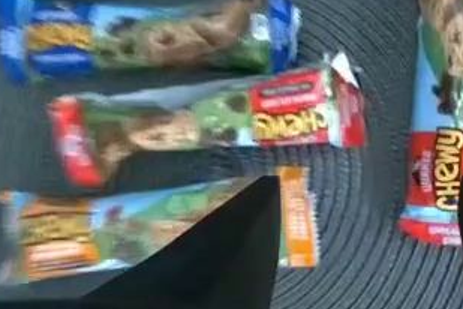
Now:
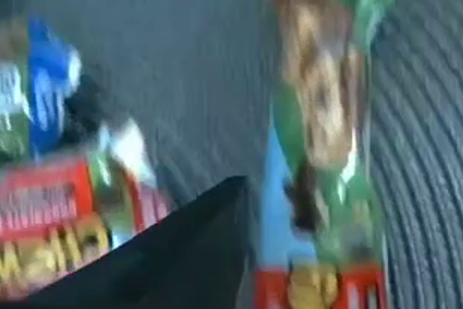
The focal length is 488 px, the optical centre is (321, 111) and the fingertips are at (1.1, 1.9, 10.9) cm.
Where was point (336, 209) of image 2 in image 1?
out of view
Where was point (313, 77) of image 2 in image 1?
[451, 26]
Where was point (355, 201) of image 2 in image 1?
out of view
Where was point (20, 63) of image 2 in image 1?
[266, 13]
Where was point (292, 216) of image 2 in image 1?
[438, 105]
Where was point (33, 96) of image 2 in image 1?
[273, 32]
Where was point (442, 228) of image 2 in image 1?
out of view
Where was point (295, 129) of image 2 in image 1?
[440, 56]
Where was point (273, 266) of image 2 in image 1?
[425, 131]
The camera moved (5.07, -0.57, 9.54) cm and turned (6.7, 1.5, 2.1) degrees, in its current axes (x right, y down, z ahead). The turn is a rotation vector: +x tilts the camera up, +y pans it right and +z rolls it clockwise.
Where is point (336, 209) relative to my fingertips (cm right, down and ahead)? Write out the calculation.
Match in image 1: out of view, so can't triangulate
Depth by eye ≈ 10.8 cm
Right of the camera = (x - centre x) * depth / focal length = (336 - 321) * 10.8 / 488 = 0.3 cm
Down from the camera = (y - centre y) * depth / focal length = (209 - 111) * 10.8 / 488 = 2.2 cm
Offset = (right, down, depth) - fingertips = (0.3, 2.2, 10.8) - (1.1, 1.9, 10.9) = (-0.8, 0.3, -0.1) cm
Would closing now pinch that exact spot? yes
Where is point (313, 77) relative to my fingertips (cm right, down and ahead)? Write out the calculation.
Match in image 1: (451, 26)
Lens distortion: small
With the camera's turn undone = (451, 26) rotated by (-6.7, -1.5, -2.1) degrees = (434, 80)
Disparity in x = 434 - 313 = 121 px
Pixels from centre = 434 - 321 = 113 px
Depth = (focal length * move right - pixels from centre * move ahead) / disparity = (488 * 5.07 - 113 * 9.54) / 121 = (2474.16 - 1078.02) / 121 = 1396.14 / 121 = 11.5 cm
Right of the camera = (x - centre x) * depth / focal length = (313 - 321) * 11.5 / 488 = -0.2 cm
Down from the camera = (y - centre y) * depth / focal length = (77 - 111) * 11.5 / 488 = -0.8 cm
Offset = (right, down, depth) - fingertips = (-0.2, -0.8, 11.5) - (1.1, 1.9, 10.9) = (-1.3, -2.7, 0.6) cm
Would closing now pinch that exact spot? no
